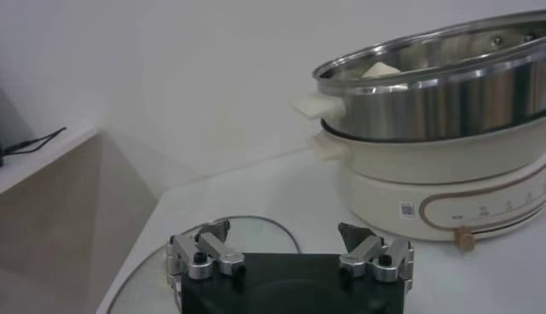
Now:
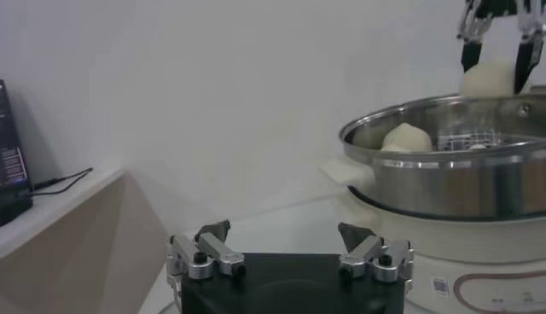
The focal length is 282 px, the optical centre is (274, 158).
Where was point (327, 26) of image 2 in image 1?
out of view
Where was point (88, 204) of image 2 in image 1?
[65, 165]
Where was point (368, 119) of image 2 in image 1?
[343, 60]
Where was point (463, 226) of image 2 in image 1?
[429, 147]
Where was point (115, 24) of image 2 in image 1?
out of view
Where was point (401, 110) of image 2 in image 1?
[376, 51]
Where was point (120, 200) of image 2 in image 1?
[98, 160]
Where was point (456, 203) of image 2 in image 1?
[423, 124]
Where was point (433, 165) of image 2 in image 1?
[402, 87]
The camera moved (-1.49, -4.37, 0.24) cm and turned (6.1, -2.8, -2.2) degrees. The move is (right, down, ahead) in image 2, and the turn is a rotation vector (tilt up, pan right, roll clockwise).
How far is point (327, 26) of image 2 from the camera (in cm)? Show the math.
Match in image 1: out of view, so can't triangulate
Depth by eye ≈ 59.8 cm
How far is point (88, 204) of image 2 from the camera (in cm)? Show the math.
Match in image 1: (65, 165)
Lens distortion: small
Corrected for the turn = (65, 165) rotated by (-6.1, 2.8, 2.2) degrees = (84, 187)
Disparity in y = 187 − 204 = -17 px
Pixels from centre = 187 − 158 = 29 px
Depth = (focal length × move down − pixels from centre × move ahead) / disparity = (282 × (-4.37) − 29 × 0.24) / (-17) = (-1232.34 − 6.96) / (-17) = -1239.3 / (-17) = 72.9 cm
